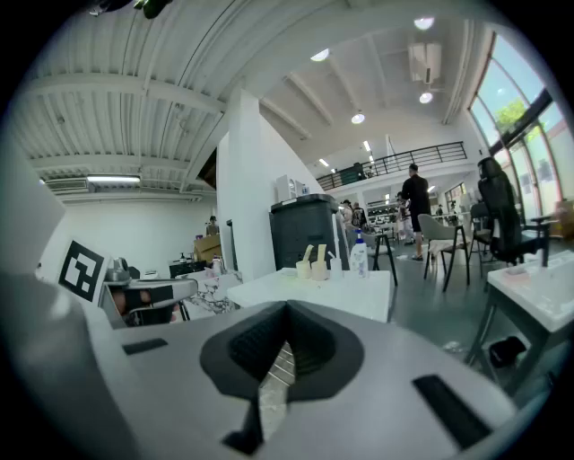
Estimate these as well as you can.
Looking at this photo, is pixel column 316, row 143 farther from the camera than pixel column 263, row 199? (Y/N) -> Y
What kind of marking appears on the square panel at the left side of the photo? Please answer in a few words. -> A black-and-white fiducial marker pattern
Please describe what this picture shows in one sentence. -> A wide-angle view from a gripper shows a bright, high-ceilinged workspace with white tables, chairs, large windows, an upper-level railing and several people in the background.
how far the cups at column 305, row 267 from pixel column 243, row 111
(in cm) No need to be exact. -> 147 cm
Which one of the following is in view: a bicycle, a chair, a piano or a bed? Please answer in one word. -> Chair
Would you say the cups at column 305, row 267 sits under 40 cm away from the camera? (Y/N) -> N
